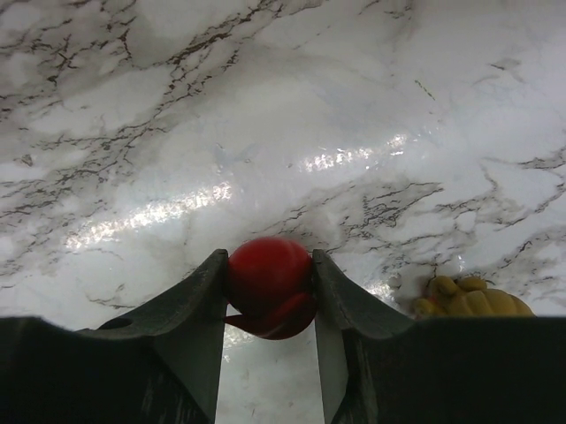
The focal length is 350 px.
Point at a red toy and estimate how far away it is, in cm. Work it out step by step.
Pixel: (268, 286)
Endpoints: (268, 237), (271, 339)
Span in pixels = √((271 - 268)² + (339 - 237)²) = 102 px
Physical span ≈ 3.7 cm
Depth = focal length × physical span / span in pixels = 350 × 3.7 / 102 = 12.7 cm
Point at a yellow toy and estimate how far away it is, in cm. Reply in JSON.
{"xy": [466, 298], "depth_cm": 13.8}
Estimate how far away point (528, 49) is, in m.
0.167
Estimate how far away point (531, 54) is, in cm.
16.7
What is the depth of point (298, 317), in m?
0.123
